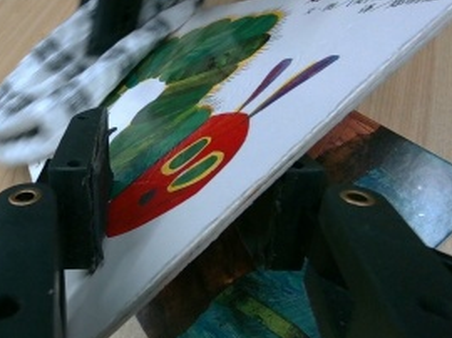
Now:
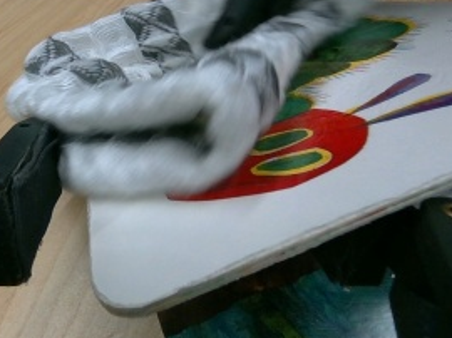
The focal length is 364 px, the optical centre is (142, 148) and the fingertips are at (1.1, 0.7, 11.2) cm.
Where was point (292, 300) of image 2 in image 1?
[260, 282]
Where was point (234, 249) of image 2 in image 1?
[154, 264]
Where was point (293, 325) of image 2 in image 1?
[267, 304]
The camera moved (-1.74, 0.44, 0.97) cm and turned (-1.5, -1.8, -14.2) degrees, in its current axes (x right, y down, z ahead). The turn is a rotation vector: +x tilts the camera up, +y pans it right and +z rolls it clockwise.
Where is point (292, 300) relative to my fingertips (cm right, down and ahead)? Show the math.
In image 1: (260, 282)
Lens distortion: small
Without the rotation = (260, 282) rotated by (1.5, 1.8, 14.2) degrees = (236, 299)
Parallax in x = 236 - 292 = -56 px
Pixels from centre = 236 - 142 = 94 px
Depth = (focal length · move right - pixels from centre · move ahead) / parallax = (364 · (-1.74) - 94 · 0.97) / (-56) = (-633.36 - 91.18) / (-56) = -724.54 / (-56) = 12.9 cm
Right of the camera = (x - centre x) · depth / focal length = (292 - 142) · 12.9 / 364 = 5.3 cm
Down from the camera = (y - centre y) · depth / focal length = (300 - 148) · 12.9 / 364 = 5.4 cm
Offset = (right, down, depth) - fingertips = (5.3, 5.4, 12.9) - (1.1, 0.7, 11.2) = (4.2, 4.7, 1.7) cm
Between the fingers? no
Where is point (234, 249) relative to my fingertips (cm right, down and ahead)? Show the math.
In image 1: (154, 264)
Lens distortion: small
Without the rotation = (154, 264) rotated by (1.5, 1.8, 14.2) degrees = (138, 255)
Parallax in x = 138 - 234 = -96 px
Pixels from centre = 138 - 142 = -4 px
Depth = (focal length · move right - pixels from centre · move ahead) / parallax = (364 · (-1.74) - (-4) · 0.97) / (-96) = (-633.36 - (-3.88)) / (-96) = -629.48 / (-96) = 6.6 cm
Right of the camera = (x - centre x) · depth / focal length = (234 - 142) · 6.6 / 364 = 1.7 cm
Down from the camera = (y - centre y) · depth / focal length = (249 - 148) · 6.6 / 364 = 1.8 cm
Offset = (right, down, depth) - fingertips = (1.7, 1.8, 6.6) - (1.1, 0.7, 11.2) = (0.6, 1.1, -4.6) cm
Between the fingers? maybe
